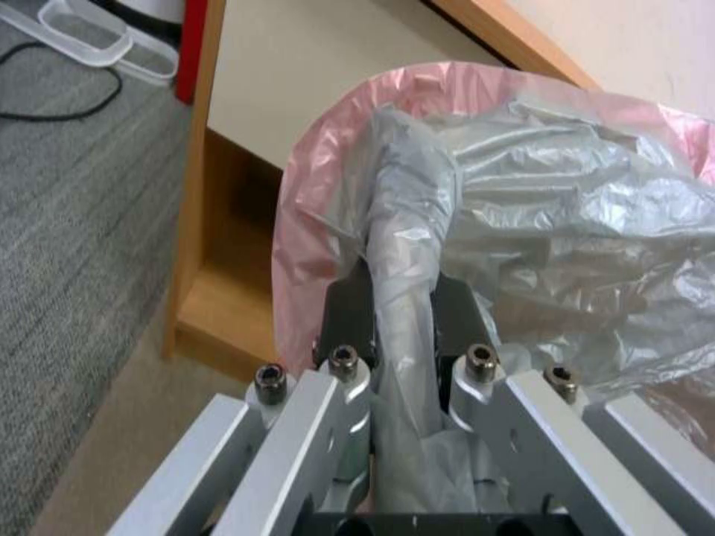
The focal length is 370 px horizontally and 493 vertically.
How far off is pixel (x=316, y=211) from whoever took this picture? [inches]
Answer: About 6 in
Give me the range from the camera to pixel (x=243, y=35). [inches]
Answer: About 11 in
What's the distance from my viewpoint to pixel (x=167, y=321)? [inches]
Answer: About 17 in
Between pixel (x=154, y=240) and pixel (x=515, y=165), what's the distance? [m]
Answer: About 0.57 m
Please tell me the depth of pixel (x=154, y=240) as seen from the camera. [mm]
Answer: About 575 mm
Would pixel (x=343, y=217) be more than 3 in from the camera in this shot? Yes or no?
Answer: Yes
